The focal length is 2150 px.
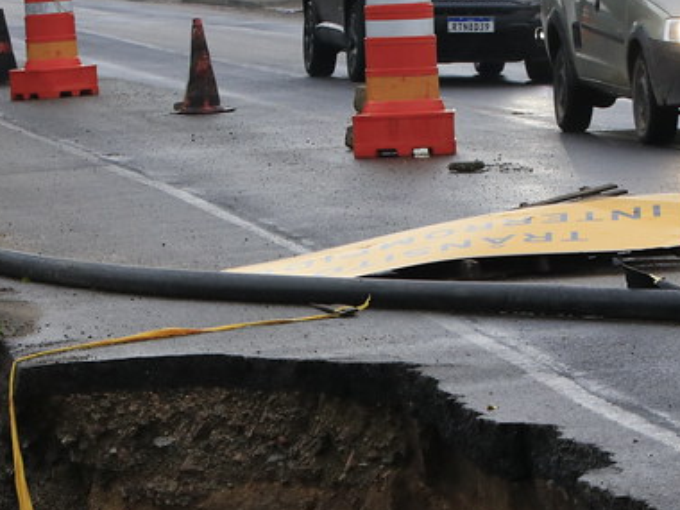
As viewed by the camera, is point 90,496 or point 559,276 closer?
point 90,496

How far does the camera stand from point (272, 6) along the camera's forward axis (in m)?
45.9

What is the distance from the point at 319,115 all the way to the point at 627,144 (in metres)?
3.74

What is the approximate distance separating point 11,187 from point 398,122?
2941mm

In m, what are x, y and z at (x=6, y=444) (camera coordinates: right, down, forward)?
(-1.20, 0.68, 7.67)

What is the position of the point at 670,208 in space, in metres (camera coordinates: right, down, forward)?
(1.55, -0.22, 10.15)

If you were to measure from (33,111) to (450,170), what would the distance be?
6.74 m

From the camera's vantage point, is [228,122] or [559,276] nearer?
[559,276]

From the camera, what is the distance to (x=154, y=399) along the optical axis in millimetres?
7500

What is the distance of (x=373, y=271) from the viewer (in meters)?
9.29

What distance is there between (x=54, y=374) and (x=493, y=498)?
2017 mm

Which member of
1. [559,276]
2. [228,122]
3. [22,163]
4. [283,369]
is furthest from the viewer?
[228,122]

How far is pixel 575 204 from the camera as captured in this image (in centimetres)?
1019

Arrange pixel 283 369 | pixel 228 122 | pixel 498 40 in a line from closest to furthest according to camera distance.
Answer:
pixel 283 369
pixel 228 122
pixel 498 40

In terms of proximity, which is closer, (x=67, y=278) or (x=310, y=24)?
(x=67, y=278)

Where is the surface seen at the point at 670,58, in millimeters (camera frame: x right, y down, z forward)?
(2340, -1392, 15344)

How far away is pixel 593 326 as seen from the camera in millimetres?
8392

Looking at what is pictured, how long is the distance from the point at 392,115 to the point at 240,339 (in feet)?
24.4

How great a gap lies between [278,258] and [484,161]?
4.70m

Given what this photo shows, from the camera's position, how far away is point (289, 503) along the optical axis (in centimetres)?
697

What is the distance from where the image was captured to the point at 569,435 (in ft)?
20.2

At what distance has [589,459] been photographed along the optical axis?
591 centimetres

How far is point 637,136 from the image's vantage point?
16333mm
